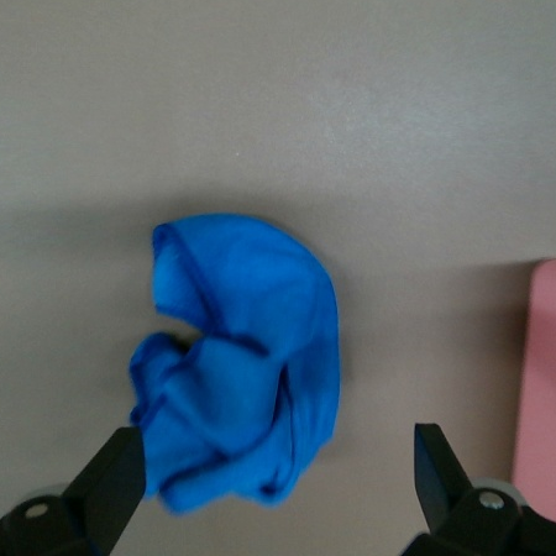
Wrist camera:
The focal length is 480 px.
**The wad seen at column 241, row 366 is on the left or the right of the end effector? Use a full sentence.**
To bring the tool in line with the wad seen at column 241, row 366, nudge it left.

**Given the gripper's current pointing direction, how far ahead of the fingertips is the wad seen at column 241, row 366 (centimetres)? Use a full sentence.**
Along where the gripper points, the separation between its tips and the wad seen at column 241, row 366 is 8.0 centimetres.

